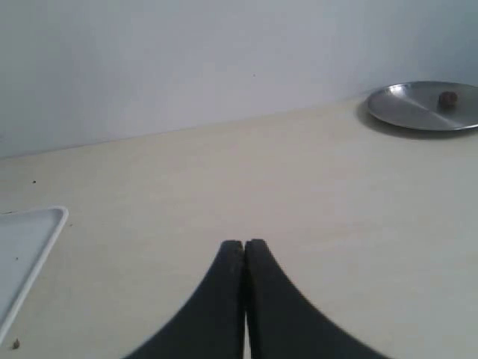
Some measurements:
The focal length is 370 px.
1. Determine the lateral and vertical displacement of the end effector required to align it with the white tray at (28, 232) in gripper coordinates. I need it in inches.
Left: 10.0 inches, down: 6.4 inches.
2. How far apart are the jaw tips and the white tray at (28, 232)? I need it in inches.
16.8 inches.
